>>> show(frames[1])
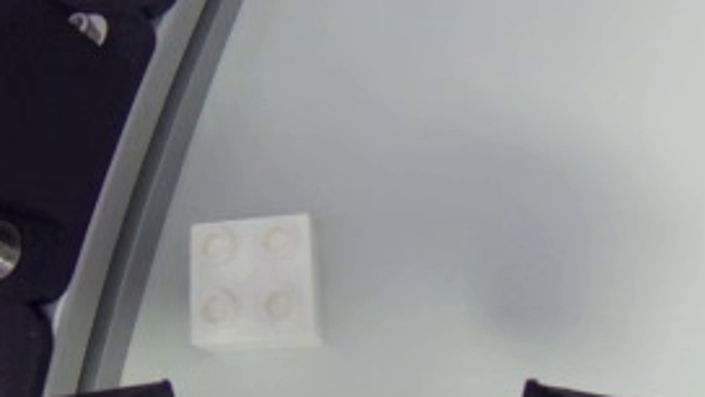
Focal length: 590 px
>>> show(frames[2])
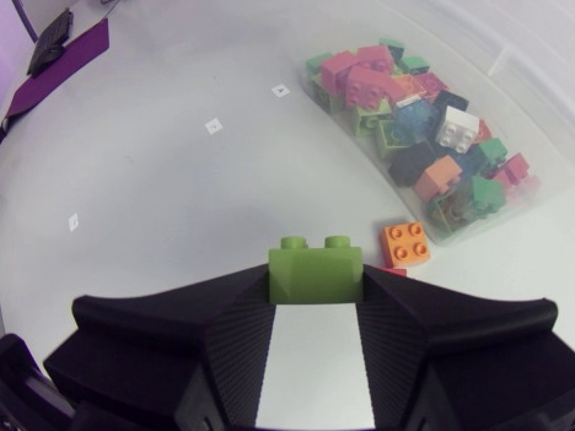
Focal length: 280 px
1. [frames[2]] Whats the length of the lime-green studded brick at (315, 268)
3.2 centimetres
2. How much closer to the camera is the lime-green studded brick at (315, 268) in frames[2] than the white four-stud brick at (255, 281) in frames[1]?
5.5 centimetres
